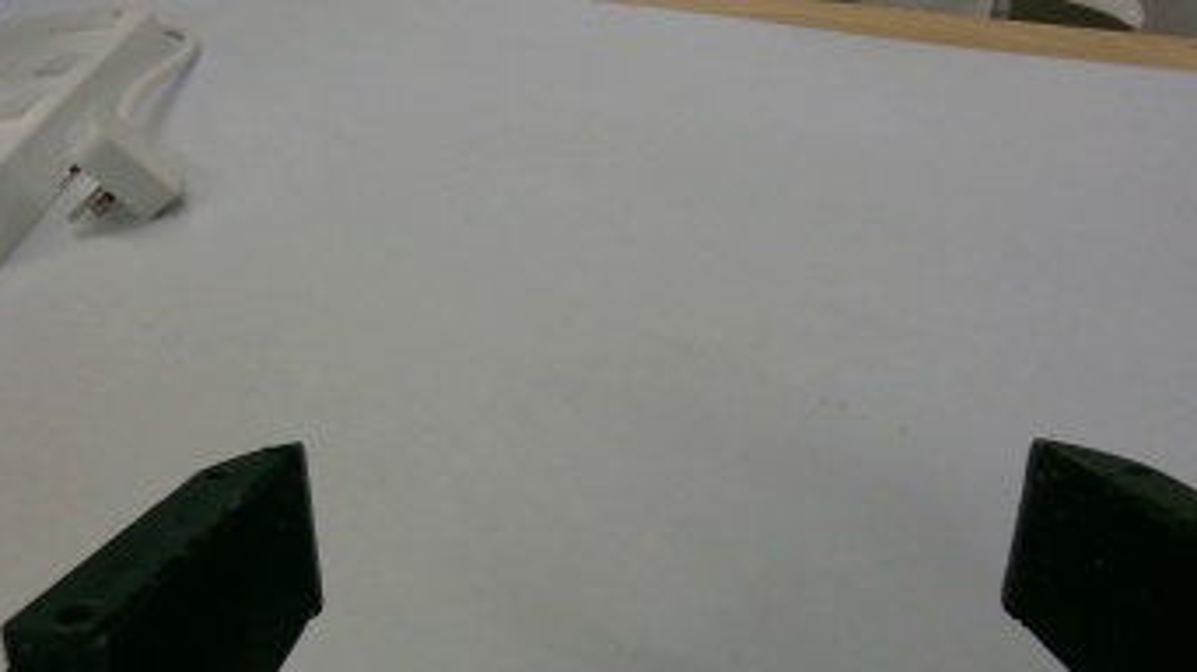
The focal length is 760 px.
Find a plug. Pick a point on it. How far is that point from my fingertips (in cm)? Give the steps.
Where the fingertips would meet: pixel (654, 463), depth ≈ 11.2 cm
Plug: pixel (117, 159), depth ≈ 27.1 cm
Ahead = object depth - fingertip depth = 27.1 - 11.2 = 15.9 cm
Right of the fingertips ≈ -18.0 cm
Down from the fingertips ≈ -10.0 cm
Straight-line distance = √(ahead² + right² + down²) = √(15.9² + (-18.0)² + (-10.0)²) = 26.0 cm
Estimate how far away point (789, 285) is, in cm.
22.9
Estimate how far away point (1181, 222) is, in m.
0.233
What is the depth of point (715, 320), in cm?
22.1
